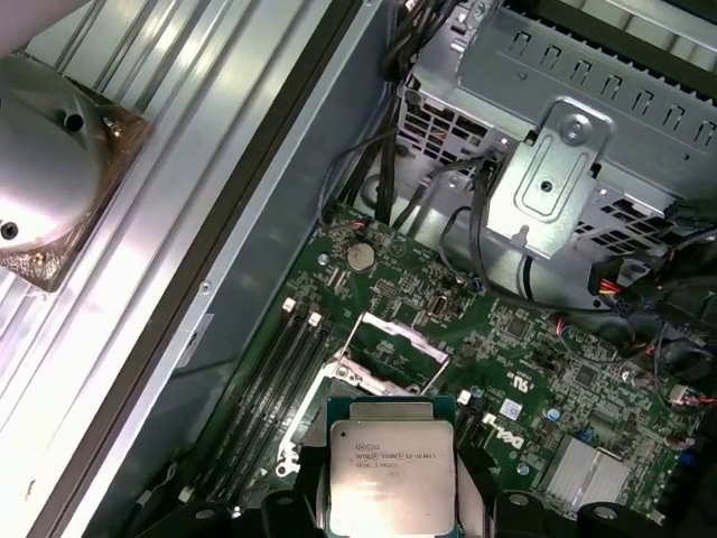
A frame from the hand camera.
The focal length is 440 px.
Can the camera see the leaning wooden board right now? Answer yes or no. no
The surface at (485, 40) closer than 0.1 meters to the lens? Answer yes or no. no
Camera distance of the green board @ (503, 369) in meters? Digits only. 0.315
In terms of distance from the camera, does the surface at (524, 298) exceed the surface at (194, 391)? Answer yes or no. yes
